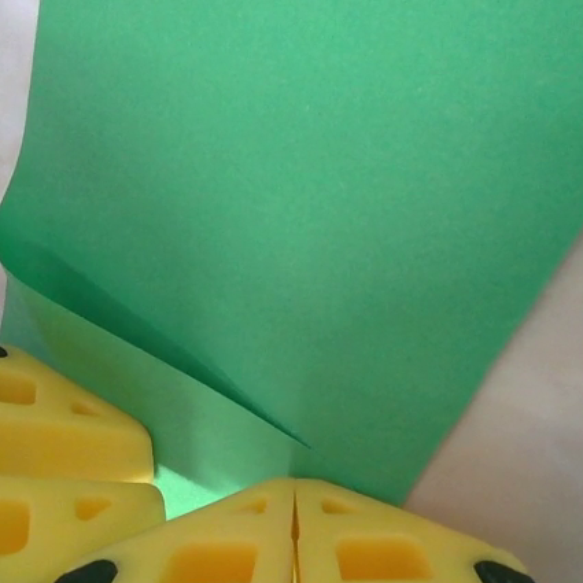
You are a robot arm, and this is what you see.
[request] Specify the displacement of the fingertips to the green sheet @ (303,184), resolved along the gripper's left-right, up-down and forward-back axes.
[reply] Expressed in the hand's own frame, the displacement to the green sheet is 0.0 inches right, 2.1 inches up and 0.2 inches forward.
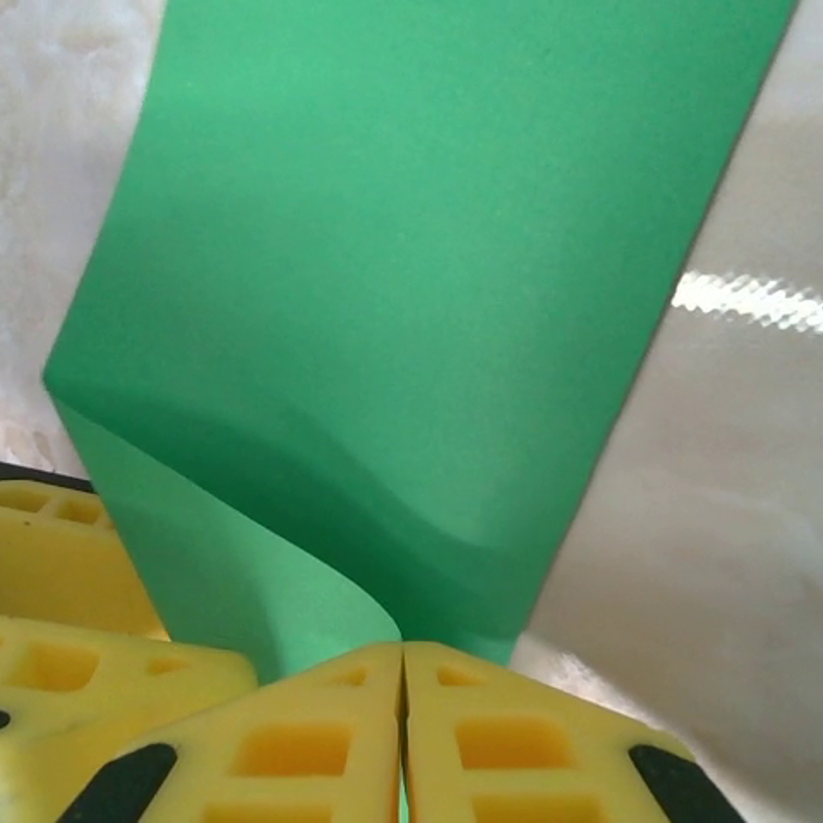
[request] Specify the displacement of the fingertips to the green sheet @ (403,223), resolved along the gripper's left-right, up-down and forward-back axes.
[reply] Expressed in the hand's own frame, the displacement to the green sheet @ (403,223) is 0.0 inches left, 2.2 inches up and 1.4 inches forward.
